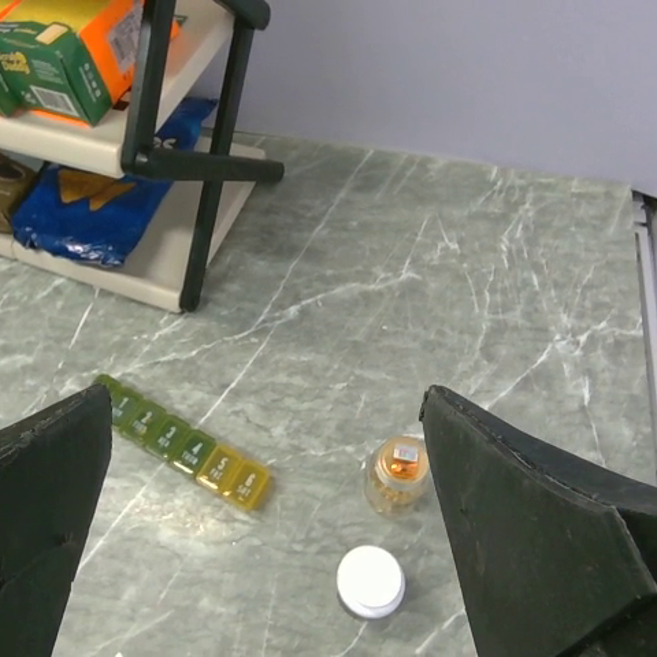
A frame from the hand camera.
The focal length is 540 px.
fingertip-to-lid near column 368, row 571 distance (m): 0.287
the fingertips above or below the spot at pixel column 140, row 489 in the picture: above
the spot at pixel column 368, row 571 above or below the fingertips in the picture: below
